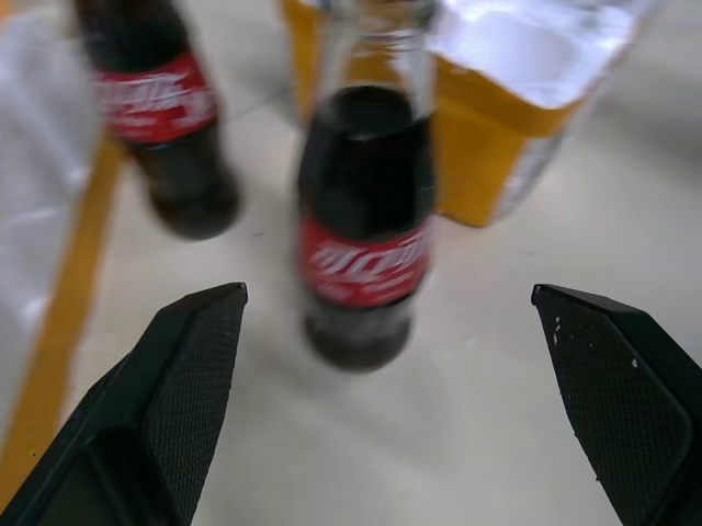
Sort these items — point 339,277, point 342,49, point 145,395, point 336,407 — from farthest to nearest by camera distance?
point 336,407 > point 339,277 > point 342,49 > point 145,395

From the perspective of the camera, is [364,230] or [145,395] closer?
[145,395]

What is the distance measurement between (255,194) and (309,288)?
0.140 meters

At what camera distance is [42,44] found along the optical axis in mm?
224

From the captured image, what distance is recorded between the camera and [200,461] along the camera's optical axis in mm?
73

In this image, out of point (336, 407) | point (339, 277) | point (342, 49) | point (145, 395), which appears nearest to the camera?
point (145, 395)

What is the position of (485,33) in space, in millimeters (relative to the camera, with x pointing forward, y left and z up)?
(230, -73, 126)

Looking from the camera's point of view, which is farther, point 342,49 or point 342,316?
point 342,316

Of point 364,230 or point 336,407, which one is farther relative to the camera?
point 336,407

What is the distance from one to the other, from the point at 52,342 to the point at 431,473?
0.615 ft

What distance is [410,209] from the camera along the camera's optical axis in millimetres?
131

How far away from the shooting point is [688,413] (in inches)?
2.25

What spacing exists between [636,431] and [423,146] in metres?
0.088

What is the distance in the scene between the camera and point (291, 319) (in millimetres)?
231

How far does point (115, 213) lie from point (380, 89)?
219mm

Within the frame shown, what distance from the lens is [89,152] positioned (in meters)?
0.248

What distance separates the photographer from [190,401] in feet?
0.229

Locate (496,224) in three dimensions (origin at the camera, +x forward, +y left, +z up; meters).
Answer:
(0.271, -0.092, 0.027)

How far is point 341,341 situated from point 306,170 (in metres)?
0.087

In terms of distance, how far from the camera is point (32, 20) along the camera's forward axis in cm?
22.5

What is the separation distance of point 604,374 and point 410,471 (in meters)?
0.136

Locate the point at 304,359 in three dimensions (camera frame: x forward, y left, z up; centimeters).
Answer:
(21.8, 2.3, -4.7)

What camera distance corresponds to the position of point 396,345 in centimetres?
20.8
